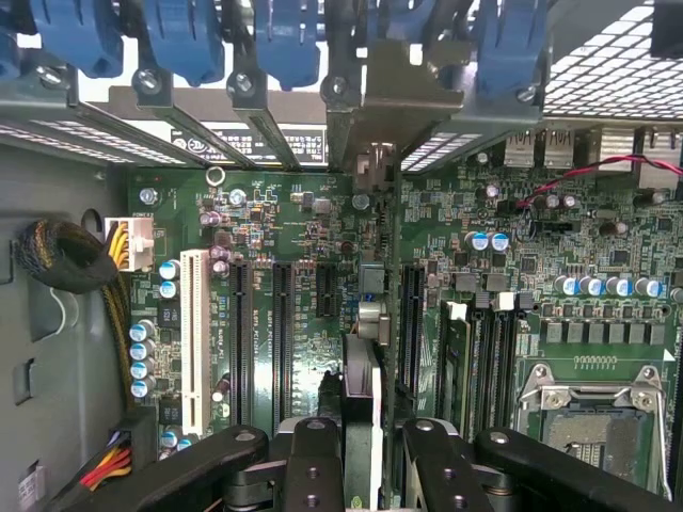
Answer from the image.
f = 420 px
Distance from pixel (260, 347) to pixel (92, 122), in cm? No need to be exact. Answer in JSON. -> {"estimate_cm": 13}
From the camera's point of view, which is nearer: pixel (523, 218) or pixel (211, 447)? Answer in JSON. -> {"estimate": "pixel (211, 447)"}
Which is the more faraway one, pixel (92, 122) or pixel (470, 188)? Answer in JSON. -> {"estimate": "pixel (470, 188)"}
